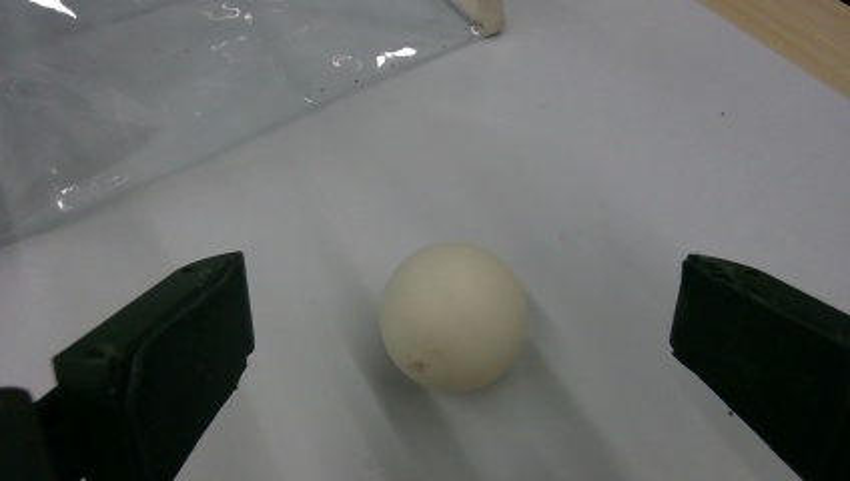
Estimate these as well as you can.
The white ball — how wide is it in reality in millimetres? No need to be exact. 36 mm
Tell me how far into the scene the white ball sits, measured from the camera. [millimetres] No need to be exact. 102 mm
